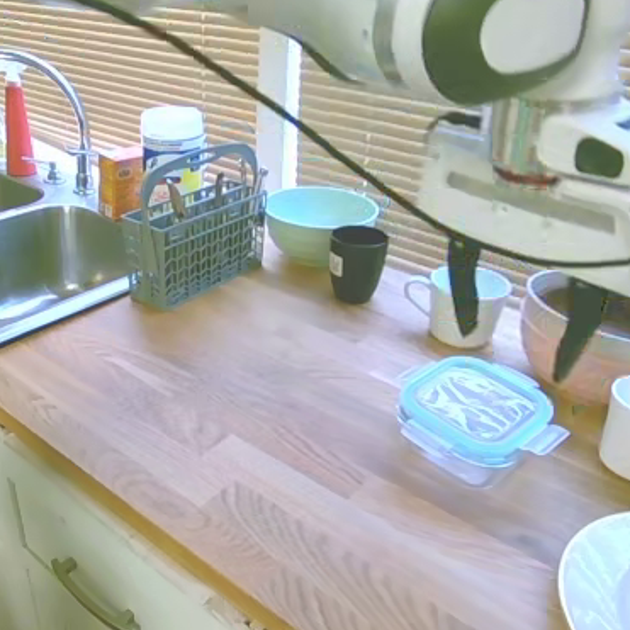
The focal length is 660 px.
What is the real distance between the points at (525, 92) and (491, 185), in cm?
8.3
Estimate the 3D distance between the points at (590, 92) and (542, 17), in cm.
8.1
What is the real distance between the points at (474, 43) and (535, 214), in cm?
17.1
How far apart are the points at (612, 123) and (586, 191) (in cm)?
4.4
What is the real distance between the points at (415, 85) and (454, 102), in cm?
2.5
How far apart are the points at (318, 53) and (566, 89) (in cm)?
16.3
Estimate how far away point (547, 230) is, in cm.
47.8
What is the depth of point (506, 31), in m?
0.36
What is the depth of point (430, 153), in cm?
54.4
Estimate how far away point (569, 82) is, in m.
0.41
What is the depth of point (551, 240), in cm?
47.9
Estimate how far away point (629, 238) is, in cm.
43.0
